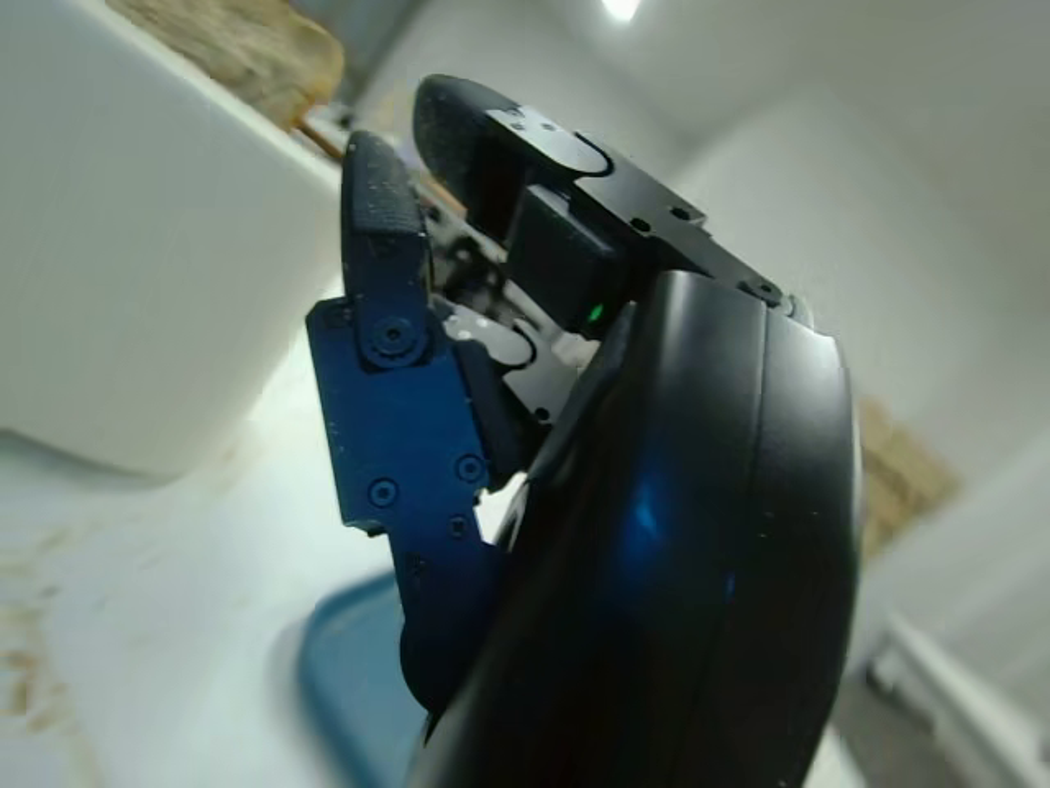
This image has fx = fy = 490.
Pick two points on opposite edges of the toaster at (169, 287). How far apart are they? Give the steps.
Actual size: about 16.7 cm
Opposite edges: (169, 51), (169, 476)
Size in the image = 476 - 51 = 425 px
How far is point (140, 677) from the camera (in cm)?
15.8
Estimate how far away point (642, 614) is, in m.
0.05
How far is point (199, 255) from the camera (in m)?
0.18
